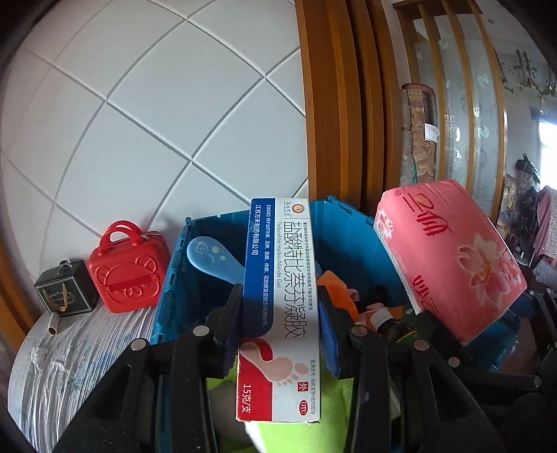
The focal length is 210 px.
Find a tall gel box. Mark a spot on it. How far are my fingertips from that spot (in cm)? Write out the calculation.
Where the fingertips would meet: at (277, 290), depth: about 13.1 cm
Tall gel box: at (280, 296), depth: about 9.4 cm
Forward = object depth - fingertip depth = 9.4 - 13.1 = -3.7 cm
Right of the fingertips: about 0.2 cm
Down from the fingertips: about -0.7 cm
Distance = sqrt(forward^2 + right^2 + down^2) = sqrt((-3.7)^2 + 0.2^2 + (-0.7)^2) = 3.8 cm
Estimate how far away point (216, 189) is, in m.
0.70
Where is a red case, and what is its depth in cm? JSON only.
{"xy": [127, 274], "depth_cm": 50.0}
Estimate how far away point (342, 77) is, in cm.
58.1
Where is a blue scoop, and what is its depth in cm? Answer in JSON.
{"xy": [212, 260], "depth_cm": 27.0}
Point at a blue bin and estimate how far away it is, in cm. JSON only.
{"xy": [348, 230], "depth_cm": 47.0}
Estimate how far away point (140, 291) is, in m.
0.53
